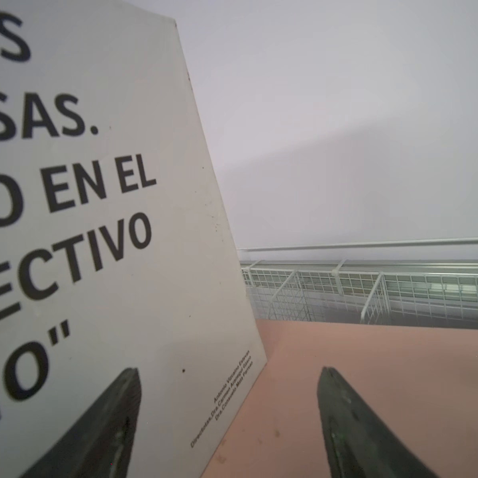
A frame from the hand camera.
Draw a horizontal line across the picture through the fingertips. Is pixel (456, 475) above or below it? Below.
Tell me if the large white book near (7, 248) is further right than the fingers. Nope.
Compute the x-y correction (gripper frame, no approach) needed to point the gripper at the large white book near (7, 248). 7.5 centimetres left, then 4.0 centimetres up.
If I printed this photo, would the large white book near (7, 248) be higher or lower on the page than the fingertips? Higher.
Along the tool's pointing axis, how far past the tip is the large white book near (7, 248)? 2.0 centimetres.
